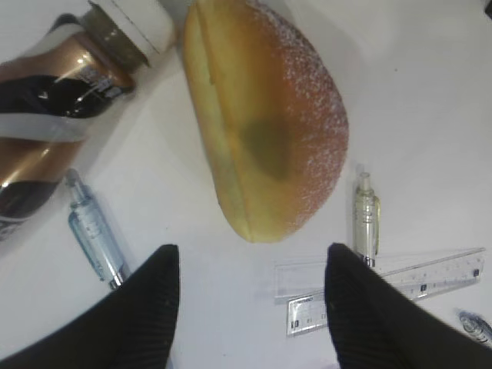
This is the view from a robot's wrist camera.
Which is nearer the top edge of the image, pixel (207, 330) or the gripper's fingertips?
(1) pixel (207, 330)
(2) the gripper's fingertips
(2)
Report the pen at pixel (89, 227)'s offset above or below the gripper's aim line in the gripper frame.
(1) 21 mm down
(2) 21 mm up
(1)
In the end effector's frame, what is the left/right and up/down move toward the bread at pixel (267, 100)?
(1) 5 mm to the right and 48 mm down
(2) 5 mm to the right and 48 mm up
(2)
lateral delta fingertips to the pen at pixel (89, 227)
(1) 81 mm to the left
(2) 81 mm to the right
(1)
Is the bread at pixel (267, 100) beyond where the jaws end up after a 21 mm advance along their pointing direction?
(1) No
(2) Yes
(2)
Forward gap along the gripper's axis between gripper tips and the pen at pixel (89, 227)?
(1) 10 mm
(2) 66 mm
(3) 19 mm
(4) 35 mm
(2)
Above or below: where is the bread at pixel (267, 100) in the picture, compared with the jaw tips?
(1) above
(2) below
(1)
